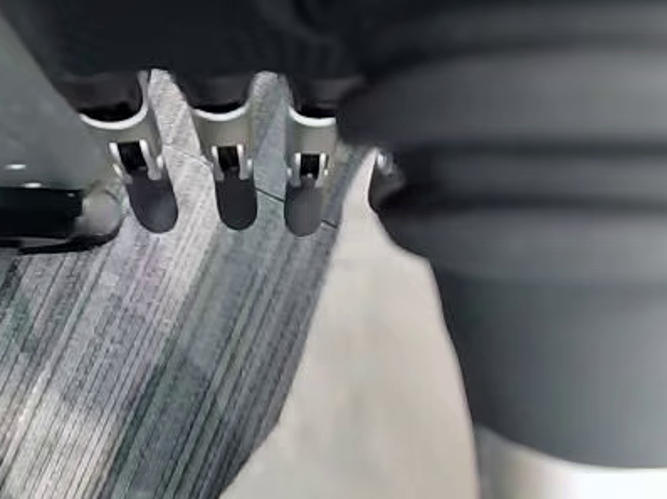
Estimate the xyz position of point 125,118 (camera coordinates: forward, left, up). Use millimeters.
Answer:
(118, 49, 31)

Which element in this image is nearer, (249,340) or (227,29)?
(227,29)

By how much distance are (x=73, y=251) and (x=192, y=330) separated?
0.137m

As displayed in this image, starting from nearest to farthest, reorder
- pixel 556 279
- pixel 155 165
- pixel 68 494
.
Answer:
pixel 556 279 < pixel 155 165 < pixel 68 494

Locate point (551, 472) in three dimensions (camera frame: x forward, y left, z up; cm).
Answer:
(6.4, -2.7, -2.8)

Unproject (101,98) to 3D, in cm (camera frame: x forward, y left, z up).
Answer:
(10.5, 4.9, 3.2)

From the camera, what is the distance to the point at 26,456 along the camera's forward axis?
17.15 inches

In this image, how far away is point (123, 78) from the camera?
95 mm

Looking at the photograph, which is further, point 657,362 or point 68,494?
point 68,494

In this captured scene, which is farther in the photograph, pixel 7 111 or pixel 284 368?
pixel 284 368

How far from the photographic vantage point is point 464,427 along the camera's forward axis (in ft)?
0.634

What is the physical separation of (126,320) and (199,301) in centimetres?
7.2

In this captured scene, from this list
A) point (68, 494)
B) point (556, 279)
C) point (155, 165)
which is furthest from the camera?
point (68, 494)

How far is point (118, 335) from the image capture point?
0.470 m

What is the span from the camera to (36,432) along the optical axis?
1.444ft

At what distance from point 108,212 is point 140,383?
6.63 inches

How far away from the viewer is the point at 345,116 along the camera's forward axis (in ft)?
0.216

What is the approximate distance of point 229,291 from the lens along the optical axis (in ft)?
1.671

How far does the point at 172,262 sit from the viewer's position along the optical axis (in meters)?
0.494

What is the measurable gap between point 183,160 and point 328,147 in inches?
15.36

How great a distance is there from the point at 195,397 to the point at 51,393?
0.134 metres

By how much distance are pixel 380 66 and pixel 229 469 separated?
0.502 metres

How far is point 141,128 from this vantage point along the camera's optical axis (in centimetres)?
12.5
